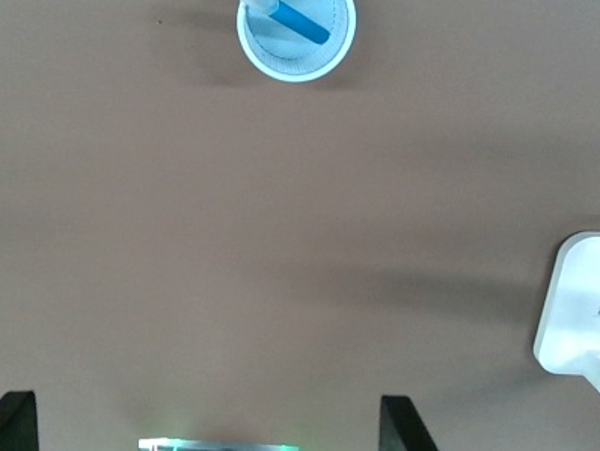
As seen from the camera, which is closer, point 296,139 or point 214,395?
point 296,139

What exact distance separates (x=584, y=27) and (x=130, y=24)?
416 millimetres

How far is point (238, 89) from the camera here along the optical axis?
0.55 m

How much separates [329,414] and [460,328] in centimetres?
18.3

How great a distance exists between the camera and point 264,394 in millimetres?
687

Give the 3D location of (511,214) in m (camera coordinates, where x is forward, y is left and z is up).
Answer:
(0.616, -0.215, 0.012)

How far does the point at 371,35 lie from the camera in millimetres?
535

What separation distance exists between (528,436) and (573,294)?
20.4cm

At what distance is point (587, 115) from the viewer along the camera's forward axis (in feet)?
1.90

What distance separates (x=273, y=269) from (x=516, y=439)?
372mm

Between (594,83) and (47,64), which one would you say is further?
(594,83)

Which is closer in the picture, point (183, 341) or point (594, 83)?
point (594, 83)

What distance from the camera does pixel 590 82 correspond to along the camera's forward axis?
1.856 feet

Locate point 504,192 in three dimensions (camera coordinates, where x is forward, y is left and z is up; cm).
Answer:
(60.5, -20.5, 3.4)

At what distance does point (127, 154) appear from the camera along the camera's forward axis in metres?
0.56

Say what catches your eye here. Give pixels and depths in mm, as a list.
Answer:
- blue marker (294, 18): 463 mm

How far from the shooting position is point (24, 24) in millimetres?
509

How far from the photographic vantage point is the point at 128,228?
596 millimetres
